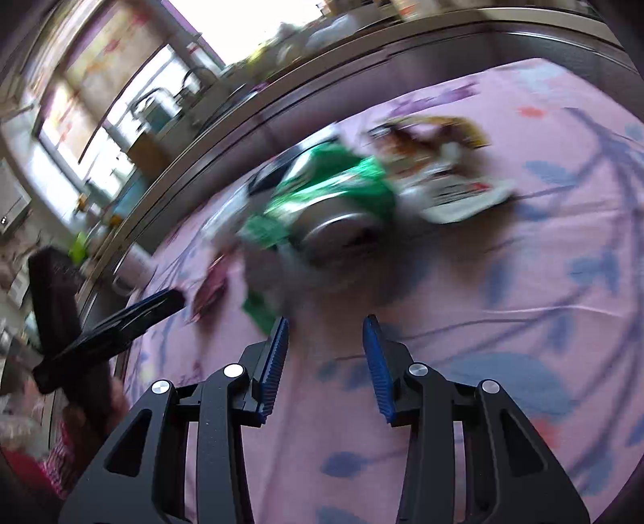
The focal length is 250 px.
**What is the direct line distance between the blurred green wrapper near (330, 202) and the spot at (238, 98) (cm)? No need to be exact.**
75 cm.

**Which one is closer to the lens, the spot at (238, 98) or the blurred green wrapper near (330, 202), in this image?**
The blurred green wrapper near (330, 202).

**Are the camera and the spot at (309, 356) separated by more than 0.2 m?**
No.

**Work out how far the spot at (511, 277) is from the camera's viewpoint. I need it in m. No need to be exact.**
0.11 m.

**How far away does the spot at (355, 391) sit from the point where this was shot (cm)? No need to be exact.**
12 cm.

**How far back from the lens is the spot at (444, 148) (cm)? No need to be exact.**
16 cm.

